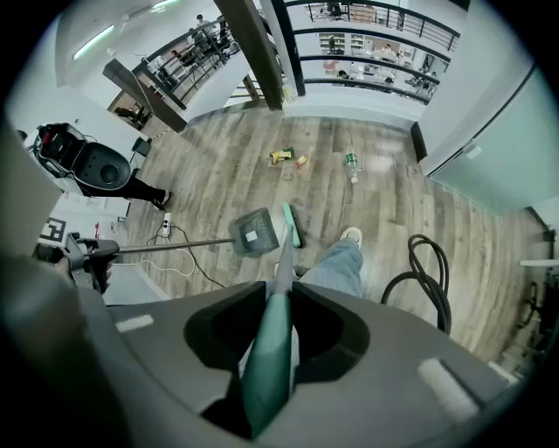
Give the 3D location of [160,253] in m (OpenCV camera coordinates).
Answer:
(-1.221, 0.351, 1.062)

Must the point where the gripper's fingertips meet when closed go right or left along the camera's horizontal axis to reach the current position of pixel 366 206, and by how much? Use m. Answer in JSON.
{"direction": "right", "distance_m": 0.492}

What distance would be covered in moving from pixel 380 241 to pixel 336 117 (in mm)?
915

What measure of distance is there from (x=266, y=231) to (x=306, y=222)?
0.239m

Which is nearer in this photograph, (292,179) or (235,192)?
(292,179)

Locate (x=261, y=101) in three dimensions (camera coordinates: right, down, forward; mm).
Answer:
(-182, -1181, 1064)

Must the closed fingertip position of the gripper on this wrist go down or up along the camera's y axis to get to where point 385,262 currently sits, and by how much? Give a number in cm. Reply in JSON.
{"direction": "down", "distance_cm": 17.9}

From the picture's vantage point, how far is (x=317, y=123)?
0.844 meters

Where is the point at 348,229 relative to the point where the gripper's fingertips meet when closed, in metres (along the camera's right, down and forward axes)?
(0.380, 0.005, 0.559)

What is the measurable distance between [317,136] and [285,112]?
360mm

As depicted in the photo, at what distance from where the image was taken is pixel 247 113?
107.0cm

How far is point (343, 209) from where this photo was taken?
696 mm

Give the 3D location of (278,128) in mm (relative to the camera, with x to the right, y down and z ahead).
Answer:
(-12, -716, 928)

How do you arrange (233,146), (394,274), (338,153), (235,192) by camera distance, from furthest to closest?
(233,146), (235,192), (338,153), (394,274)

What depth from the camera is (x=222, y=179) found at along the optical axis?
3.178 feet

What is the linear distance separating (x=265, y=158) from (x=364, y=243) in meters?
0.836

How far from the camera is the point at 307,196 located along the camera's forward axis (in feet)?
2.510

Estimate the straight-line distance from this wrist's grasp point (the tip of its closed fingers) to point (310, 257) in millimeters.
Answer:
637

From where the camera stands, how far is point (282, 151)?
85.4 cm

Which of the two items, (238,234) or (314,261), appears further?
(238,234)

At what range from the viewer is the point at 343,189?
2.348 feet

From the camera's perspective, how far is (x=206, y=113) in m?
1.316

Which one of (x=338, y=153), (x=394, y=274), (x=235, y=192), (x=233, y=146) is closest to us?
(x=394, y=274)

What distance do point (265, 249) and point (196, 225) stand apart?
62.8cm

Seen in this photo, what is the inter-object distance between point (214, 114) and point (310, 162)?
139.7 cm

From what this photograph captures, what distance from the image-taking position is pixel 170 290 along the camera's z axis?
94.5 cm

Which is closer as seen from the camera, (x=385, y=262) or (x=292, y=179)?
(x=385, y=262)
